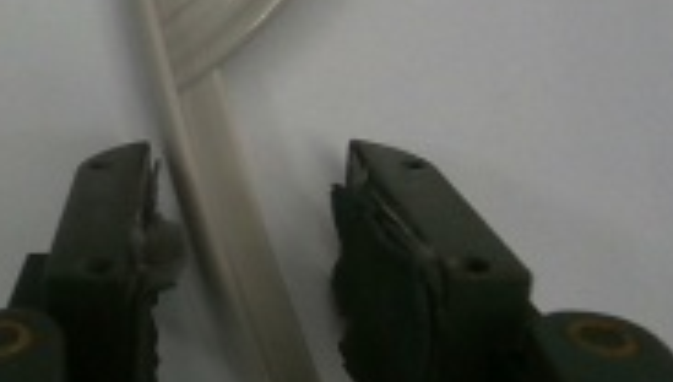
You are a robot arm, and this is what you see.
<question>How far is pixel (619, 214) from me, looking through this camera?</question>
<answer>12.1 cm.</answer>
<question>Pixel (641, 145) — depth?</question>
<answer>12.2 cm.</answer>
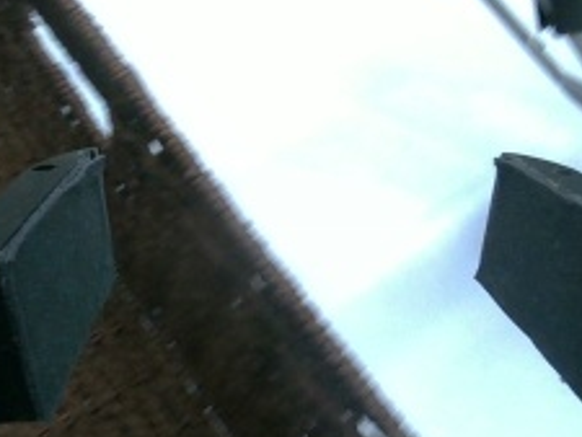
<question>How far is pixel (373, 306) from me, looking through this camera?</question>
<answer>30.3 cm.</answer>
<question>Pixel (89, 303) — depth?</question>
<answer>10.1 cm.</answer>
